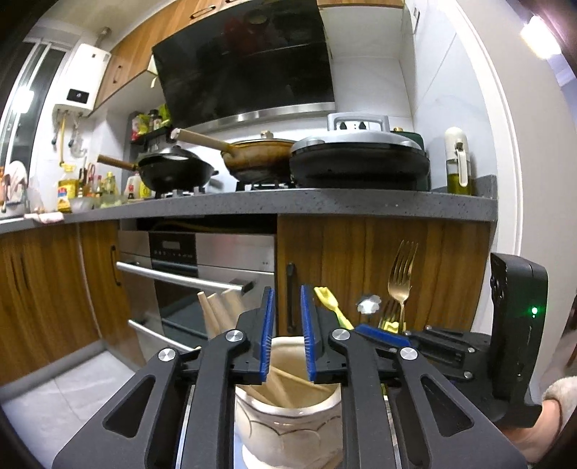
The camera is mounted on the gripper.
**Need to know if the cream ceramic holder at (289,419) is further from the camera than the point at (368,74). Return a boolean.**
false

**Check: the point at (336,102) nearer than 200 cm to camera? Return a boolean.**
true

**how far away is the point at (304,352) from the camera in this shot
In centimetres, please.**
16.3 cm

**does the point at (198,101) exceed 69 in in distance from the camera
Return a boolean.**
false

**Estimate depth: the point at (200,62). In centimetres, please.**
76.1 cm

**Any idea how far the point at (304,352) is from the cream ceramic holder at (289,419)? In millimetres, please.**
72 mm

